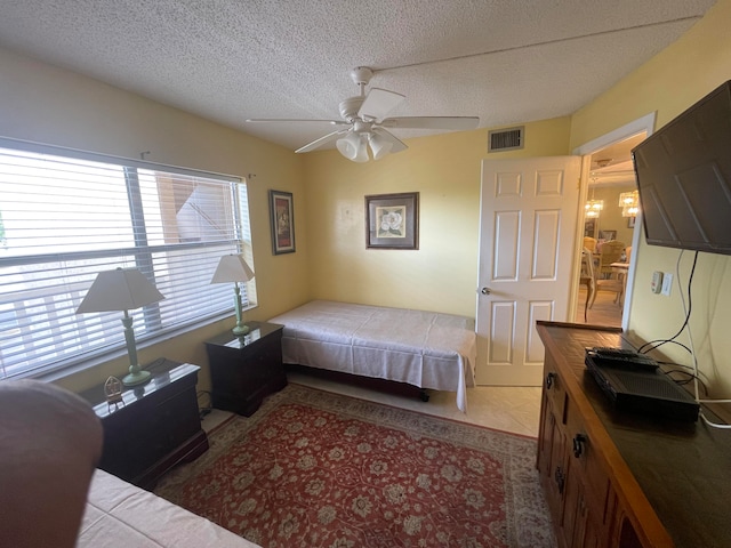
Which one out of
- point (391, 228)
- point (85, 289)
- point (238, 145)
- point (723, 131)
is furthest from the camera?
point (391, 228)

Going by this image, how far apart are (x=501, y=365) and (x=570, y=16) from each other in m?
2.41

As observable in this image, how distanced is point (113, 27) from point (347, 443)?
2555mm

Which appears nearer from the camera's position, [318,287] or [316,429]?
[316,429]

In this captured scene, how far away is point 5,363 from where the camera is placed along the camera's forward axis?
1.46 m

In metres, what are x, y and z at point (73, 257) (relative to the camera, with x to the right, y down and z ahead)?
(-1.65, -0.09, 1.67)

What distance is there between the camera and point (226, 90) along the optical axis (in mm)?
1907

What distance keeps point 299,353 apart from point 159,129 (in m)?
2.06

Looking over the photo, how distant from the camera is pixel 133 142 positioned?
1.90 m

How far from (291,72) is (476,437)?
8.60 ft

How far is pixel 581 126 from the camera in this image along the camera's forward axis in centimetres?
233

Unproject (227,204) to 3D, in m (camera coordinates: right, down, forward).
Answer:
(-1.25, -0.63, 2.69)

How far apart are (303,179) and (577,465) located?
3.45m

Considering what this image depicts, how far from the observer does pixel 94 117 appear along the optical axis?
67.4 inches

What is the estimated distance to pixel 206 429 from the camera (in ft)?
7.14

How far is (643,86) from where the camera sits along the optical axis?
65.5 inches

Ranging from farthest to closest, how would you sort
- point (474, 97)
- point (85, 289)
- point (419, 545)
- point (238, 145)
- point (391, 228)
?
point (391, 228), point (238, 145), point (474, 97), point (85, 289), point (419, 545)

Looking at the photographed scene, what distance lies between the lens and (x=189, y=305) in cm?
238

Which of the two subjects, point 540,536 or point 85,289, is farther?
point 85,289

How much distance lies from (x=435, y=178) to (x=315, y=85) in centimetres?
155

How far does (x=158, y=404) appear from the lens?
66.4 inches

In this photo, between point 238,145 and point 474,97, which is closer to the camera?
point 474,97

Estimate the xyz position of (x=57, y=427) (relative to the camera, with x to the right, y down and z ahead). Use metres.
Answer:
(-0.29, 0.14, 0.28)
